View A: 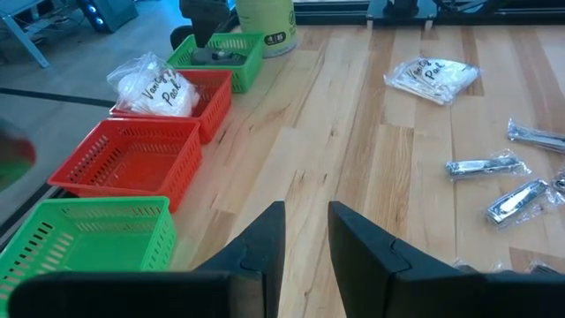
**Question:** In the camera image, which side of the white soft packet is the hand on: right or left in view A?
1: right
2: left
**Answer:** 1

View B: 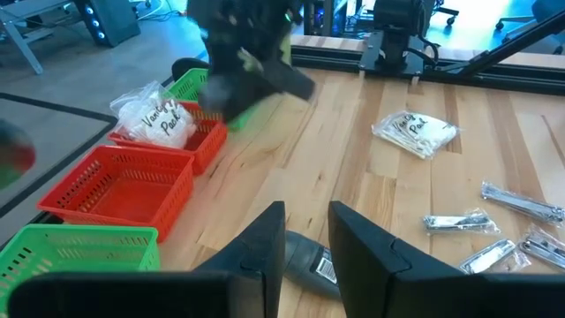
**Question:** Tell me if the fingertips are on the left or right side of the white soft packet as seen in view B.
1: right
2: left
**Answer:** 2

